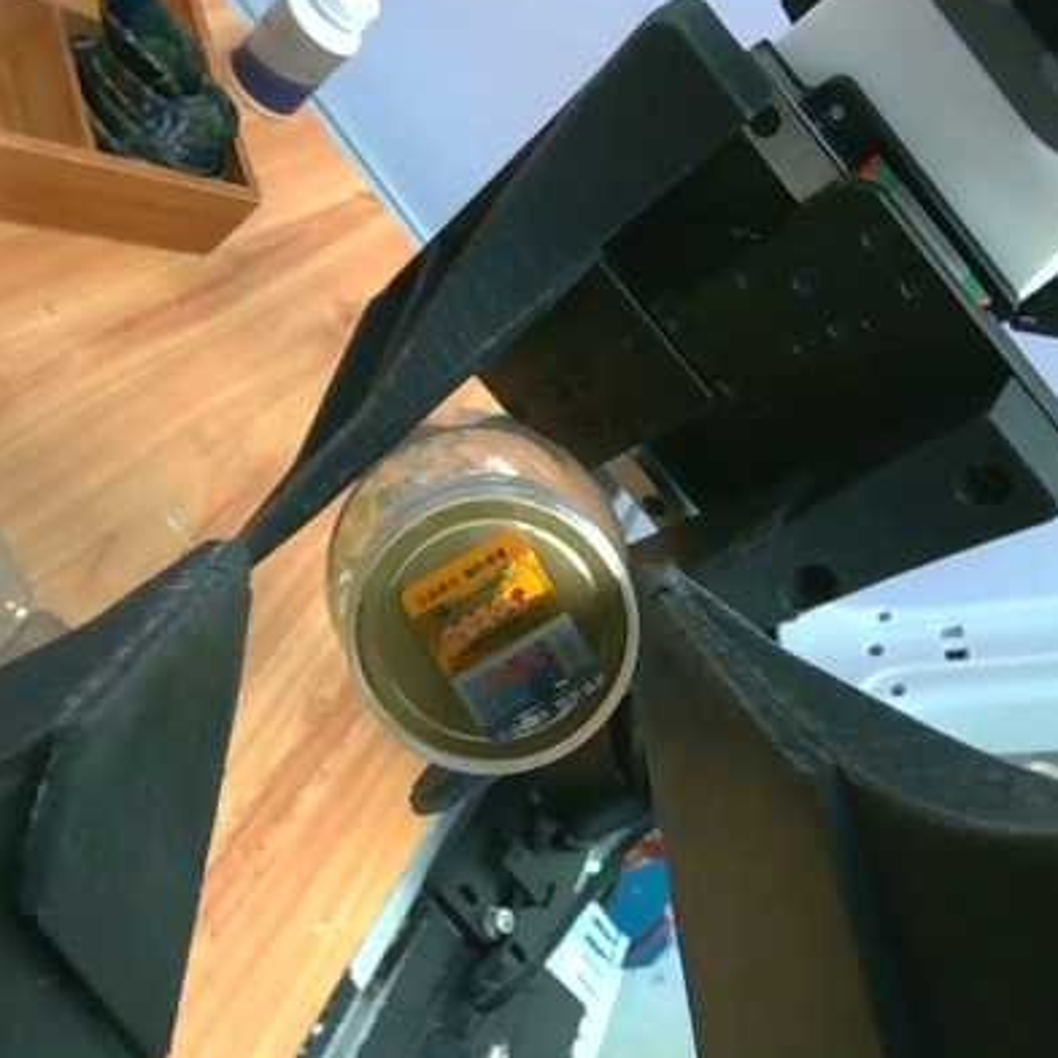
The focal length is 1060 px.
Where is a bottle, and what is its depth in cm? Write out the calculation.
Location: (303, 36)
Edge pixels: (273, 5), (336, 68)
Span in the image = sqrt((336 - 273)**2 + (68 - 5)**2) = 89 px
Physical span ~ 4.7 cm
Depth = focal length * physical span / span in the image = 1060 * 4.7 / 89 = 56.0 cm
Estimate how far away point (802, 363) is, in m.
0.185
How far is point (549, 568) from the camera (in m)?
0.139
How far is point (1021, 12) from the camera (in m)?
0.136
